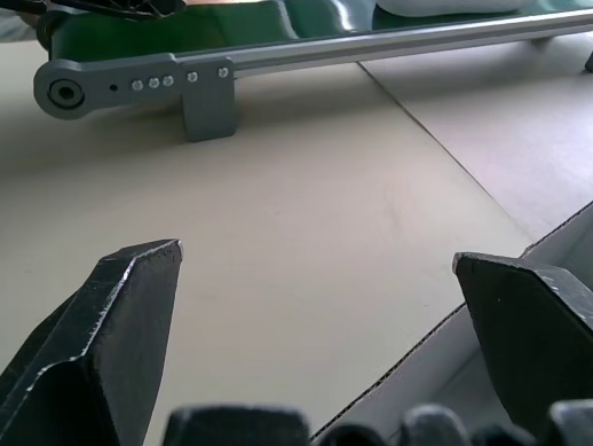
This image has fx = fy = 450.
point (404, 31) depth value: 38.6 cm
point (376, 139) camera depth: 38.5 cm
range to point (442, 104): 43.2 cm
line length point (442, 104) to point (141, 354): 41.6 cm
